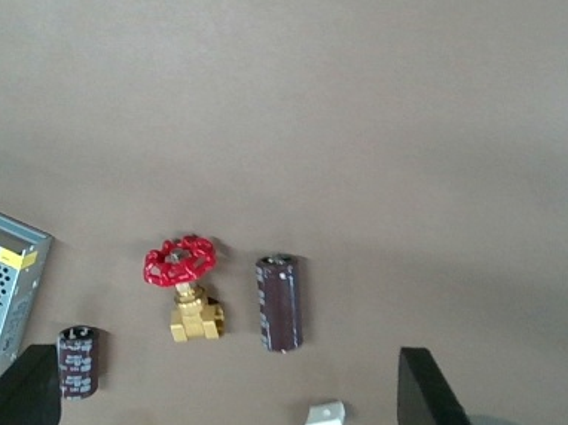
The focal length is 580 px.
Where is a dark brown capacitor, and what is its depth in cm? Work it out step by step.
Pixel: (278, 284)
Edge pixels: (276, 254), (282, 351)
Apparent span = √((282 - 276)² + (351 - 254)²) = 97 px
Real span ≈ 6.6 cm
Distance = focal length · real span / apparent span = 580 · 6.6 / 97 = 39.5 cm
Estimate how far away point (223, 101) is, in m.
0.410
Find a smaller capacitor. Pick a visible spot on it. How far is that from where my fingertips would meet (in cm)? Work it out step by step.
Where the fingertips would meet: pixel (228, 378), depth ≈ 16.4 cm
Smaller capacitor: pixel (76, 344), depth ≈ 42.1 cm
Ahead = object depth - fingertip depth = 42.1 - 16.4 = 25.7 cm
Right of the fingertips ≈ -12.8 cm
Down from the fingertips ≈ 7.2 cm
Straight-line distance = √(ahead² + right² + down²) = √(25.7² + (-12.8)² + 7.2²) = 29.6 cm
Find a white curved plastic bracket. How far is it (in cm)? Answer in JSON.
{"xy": [324, 421], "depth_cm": 39.9}
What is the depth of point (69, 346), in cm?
42.0
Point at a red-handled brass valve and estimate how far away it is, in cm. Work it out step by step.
Pixel: (182, 259)
Edge pixels: (176, 240), (189, 337)
Apparent span = √((189 - 176)² + (337 - 240)²) = 98 px
Real span ≈ 7.0 cm
Distance = focal length · real span / apparent span = 580 · 7.0 / 98 = 41.4 cm
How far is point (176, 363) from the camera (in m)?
0.439
